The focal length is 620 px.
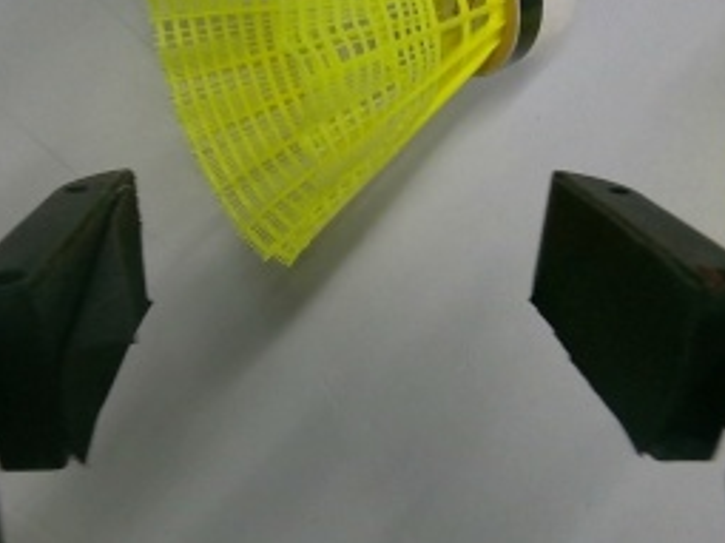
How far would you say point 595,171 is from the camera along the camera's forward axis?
0.507 feet

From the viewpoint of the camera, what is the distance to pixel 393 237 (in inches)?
5.70

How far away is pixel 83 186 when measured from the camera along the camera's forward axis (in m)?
0.095

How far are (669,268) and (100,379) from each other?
0.078m

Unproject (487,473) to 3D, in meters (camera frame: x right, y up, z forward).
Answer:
(0.031, -0.051, 0.161)

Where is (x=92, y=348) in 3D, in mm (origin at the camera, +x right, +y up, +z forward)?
(-38, -11, 84)

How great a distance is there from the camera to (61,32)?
0.395 ft

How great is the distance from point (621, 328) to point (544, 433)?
81 mm

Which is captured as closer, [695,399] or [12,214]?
[695,399]

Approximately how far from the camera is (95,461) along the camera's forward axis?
0.136 meters

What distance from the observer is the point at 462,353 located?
154 millimetres

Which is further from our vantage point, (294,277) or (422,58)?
(294,277)

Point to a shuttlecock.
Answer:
(336, 41)

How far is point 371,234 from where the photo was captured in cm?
14.3

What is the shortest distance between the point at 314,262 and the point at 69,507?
0.078 metres

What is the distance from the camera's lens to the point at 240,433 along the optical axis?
14.3 cm

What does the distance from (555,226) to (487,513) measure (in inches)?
3.57

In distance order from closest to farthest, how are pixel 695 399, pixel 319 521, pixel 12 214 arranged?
pixel 695 399, pixel 12 214, pixel 319 521
